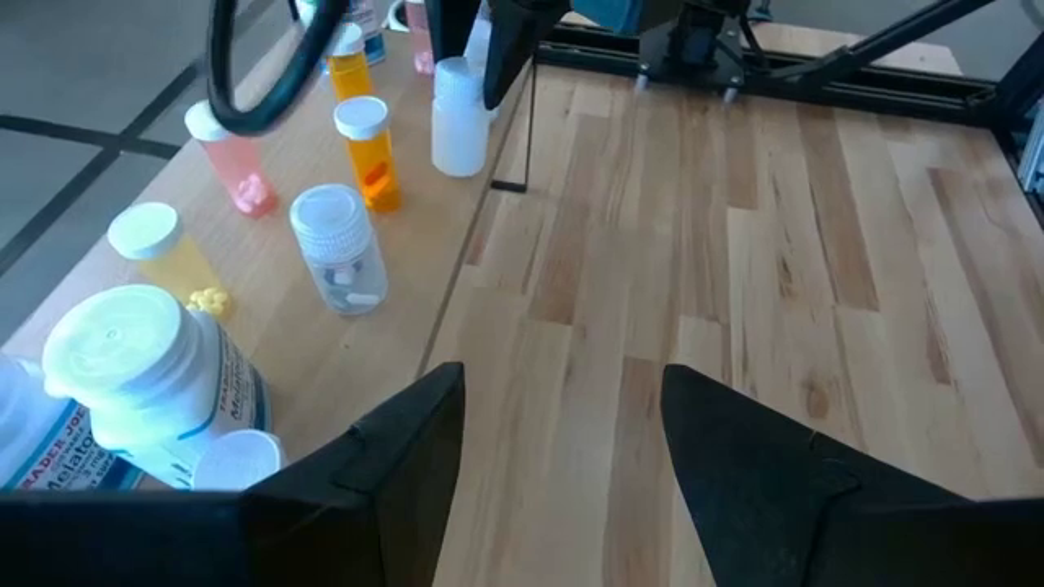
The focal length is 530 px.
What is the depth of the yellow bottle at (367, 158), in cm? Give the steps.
Actual span ≈ 6.4 cm
Edge pixels: (358, 96), (375, 211)
Apparent span = √((375 − 358)² + (211 − 96)²) = 116 px
Depth = focal length × actual span / apparent span = 530 × 6.4 / 116 = 29.2 cm
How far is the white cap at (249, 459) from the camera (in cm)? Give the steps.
Actual span ≈ 2.7 cm
Edge pixels: (199, 459), (284, 459)
Apparent span = 284 − 199 = 85 px
Depth = focal length × actual span / apparent span = 530 × 2.7 / 85 = 16.8 cm
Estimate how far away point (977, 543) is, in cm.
4.2
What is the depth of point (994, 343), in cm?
44.7
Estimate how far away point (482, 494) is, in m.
0.364
